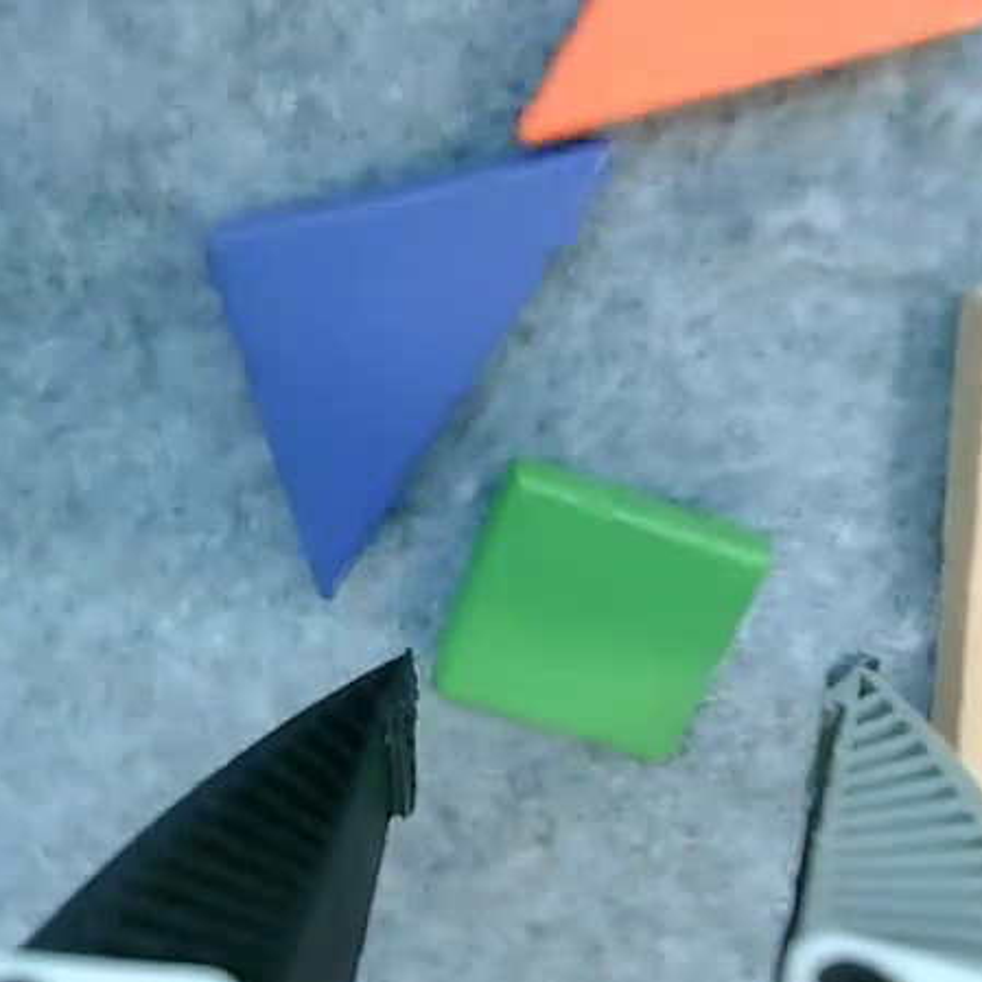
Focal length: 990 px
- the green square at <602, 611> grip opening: 3.6cm
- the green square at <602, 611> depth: 12.8cm
